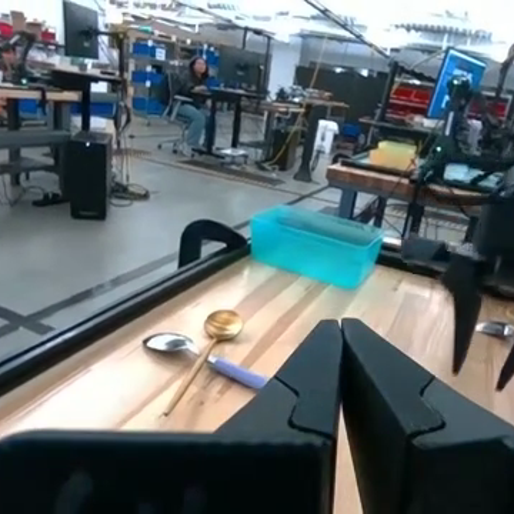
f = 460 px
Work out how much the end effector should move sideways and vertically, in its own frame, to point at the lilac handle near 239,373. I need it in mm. left: 66 millimetres, down: 178 millimetres
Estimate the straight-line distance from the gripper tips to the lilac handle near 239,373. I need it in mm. 318 millimetres
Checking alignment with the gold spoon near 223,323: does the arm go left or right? left
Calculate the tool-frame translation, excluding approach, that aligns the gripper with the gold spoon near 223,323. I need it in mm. left: 92 millimetres, down: 170 millimetres
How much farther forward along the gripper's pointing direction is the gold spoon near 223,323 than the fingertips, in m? 0.334 metres
